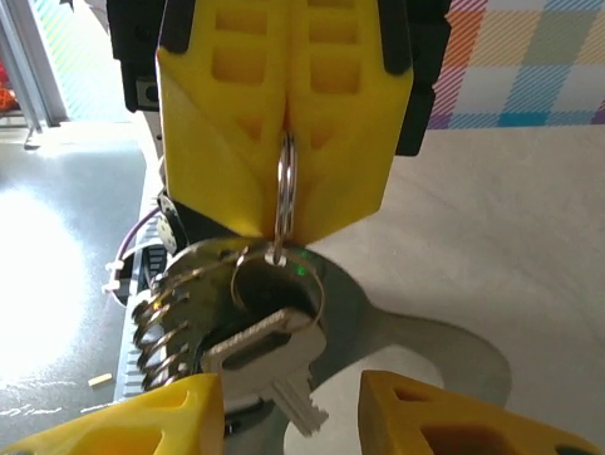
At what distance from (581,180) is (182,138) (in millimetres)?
740

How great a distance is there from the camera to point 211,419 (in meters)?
0.083

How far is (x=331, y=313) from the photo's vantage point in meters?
0.528

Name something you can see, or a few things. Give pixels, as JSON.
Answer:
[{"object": "keyring", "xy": [285, 177]}]

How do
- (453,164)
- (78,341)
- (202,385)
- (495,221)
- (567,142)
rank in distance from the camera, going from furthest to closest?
(567,142), (453,164), (495,221), (78,341), (202,385)

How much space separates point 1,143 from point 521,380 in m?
0.727

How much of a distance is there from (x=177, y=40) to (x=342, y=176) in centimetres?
4.1

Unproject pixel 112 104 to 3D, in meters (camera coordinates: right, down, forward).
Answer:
(-0.286, -0.184, 0.725)

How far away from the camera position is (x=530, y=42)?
0.742 meters

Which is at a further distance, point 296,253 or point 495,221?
point 495,221

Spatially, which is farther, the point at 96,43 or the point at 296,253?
the point at 96,43

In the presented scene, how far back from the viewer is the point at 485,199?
2.182 ft

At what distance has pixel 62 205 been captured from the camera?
610 mm

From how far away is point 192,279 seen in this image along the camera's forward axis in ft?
0.318

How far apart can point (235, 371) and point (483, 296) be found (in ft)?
1.637

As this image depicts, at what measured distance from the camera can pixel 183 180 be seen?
10.0cm

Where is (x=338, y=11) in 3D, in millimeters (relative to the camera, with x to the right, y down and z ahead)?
(8, -45, 103)

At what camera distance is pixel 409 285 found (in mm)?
559
